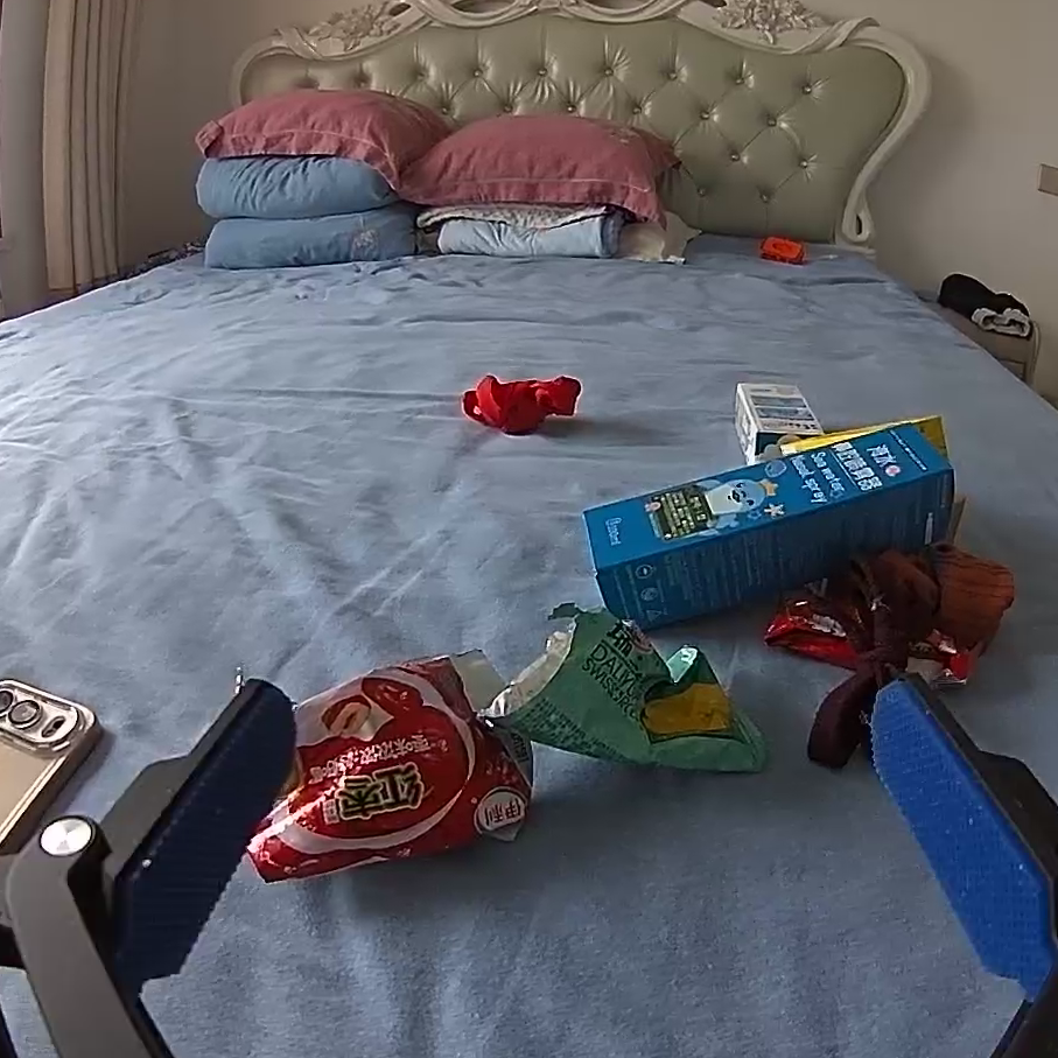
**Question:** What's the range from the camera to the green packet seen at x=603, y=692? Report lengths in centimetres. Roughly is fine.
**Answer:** 23 cm

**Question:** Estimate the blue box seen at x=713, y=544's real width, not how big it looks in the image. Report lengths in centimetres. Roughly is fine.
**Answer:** 6 cm

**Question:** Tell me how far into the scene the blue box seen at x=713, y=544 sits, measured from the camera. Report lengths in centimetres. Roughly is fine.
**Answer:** 31 cm

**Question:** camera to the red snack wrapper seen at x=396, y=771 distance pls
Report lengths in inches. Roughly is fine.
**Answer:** 8 in

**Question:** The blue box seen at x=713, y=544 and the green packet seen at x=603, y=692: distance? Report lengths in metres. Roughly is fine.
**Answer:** 0.10 m

